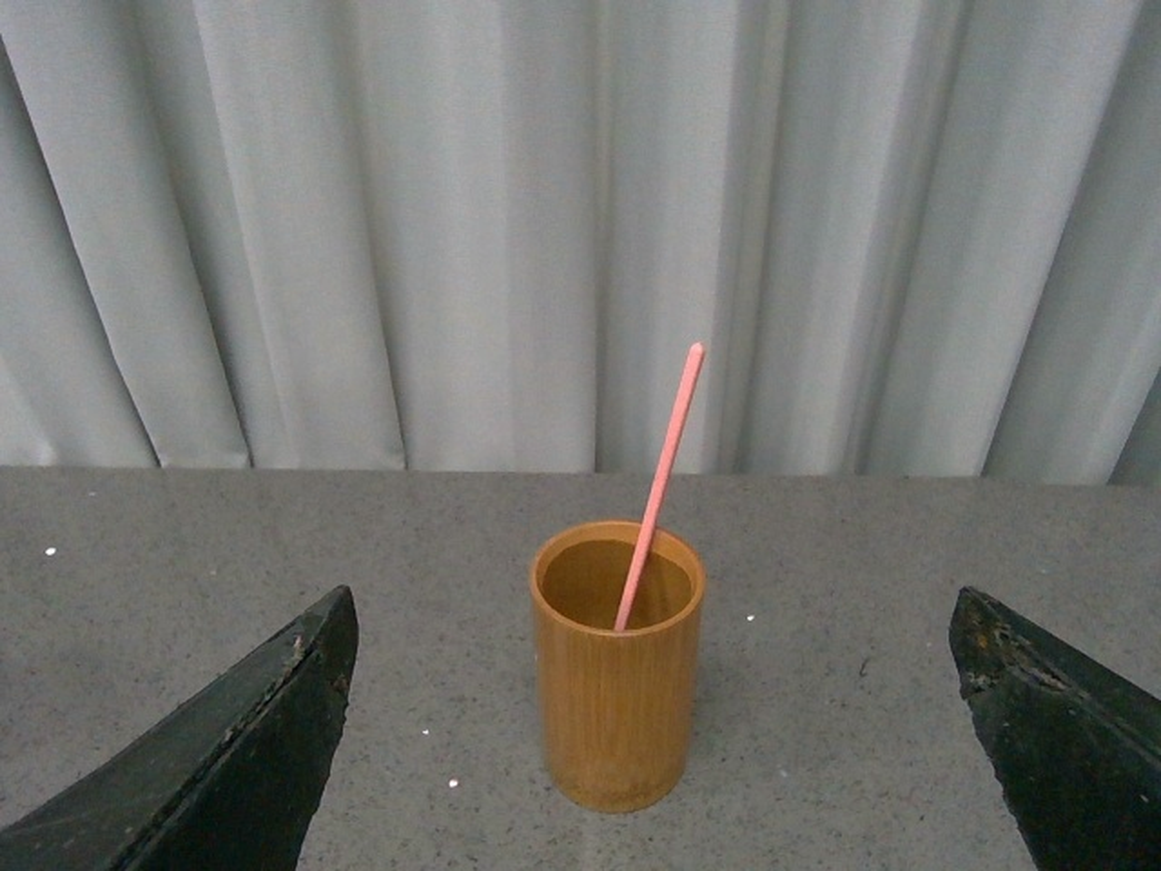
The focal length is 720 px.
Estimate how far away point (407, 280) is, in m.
0.588
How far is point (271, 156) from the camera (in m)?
0.499
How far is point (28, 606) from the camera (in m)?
0.501
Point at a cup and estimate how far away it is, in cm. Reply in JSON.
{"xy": [614, 688], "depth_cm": 32.4}
